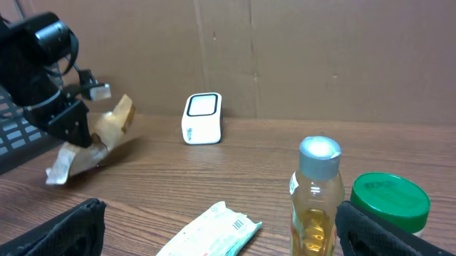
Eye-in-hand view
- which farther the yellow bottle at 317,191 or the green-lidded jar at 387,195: the green-lidded jar
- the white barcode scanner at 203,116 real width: 9.3 cm
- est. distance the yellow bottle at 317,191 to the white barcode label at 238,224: 14.5 cm
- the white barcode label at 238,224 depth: 29.2 cm
